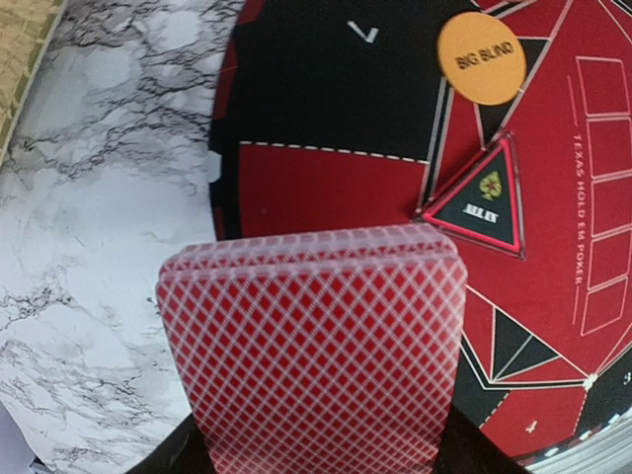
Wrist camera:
Guess how far the cards at x=316, y=346 is from the lens. Report lengths in centimeters. Round it.
Answer:
6 centimeters
Find which of the surface at x=518, y=458 and the surface at x=502, y=285 lies farther from the camera.
Answer:
the surface at x=518, y=458
how far the cards at x=316, y=346 from the surface at x=502, y=285
Report lengths in centimeters. Round it.
Answer:
15 centimeters
Which of these is closer to the viewer: the orange disc at x=481, y=56 or the surface at x=166, y=451?
Answer:
the surface at x=166, y=451
Where along the depth axis is the surface at x=212, y=105, counting from the camera? Report lengths in centimeters. Round it.
Answer:
14 centimeters
In this photo, does the triangular marker at x=478, y=197 lie less than 25 centimeters from the point the shot was taken from? Answer yes or no.
Answer:
yes
How far away does the surface at x=86, y=442 sit from the point where this was shot? Report lengths in centimeters. Round it.
Answer:
21 centimeters
